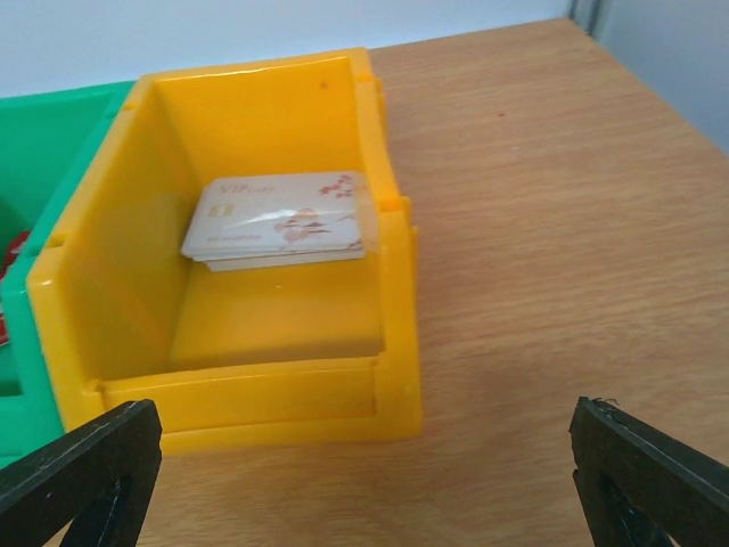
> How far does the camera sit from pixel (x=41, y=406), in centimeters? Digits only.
14.8
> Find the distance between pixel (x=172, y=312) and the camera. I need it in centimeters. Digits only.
21.4
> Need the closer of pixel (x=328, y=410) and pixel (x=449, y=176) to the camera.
pixel (x=328, y=410)
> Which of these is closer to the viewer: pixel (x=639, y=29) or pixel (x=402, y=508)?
pixel (x=402, y=508)
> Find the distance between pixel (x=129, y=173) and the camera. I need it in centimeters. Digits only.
19.0
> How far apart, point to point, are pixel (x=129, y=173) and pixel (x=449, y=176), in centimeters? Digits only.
17.7
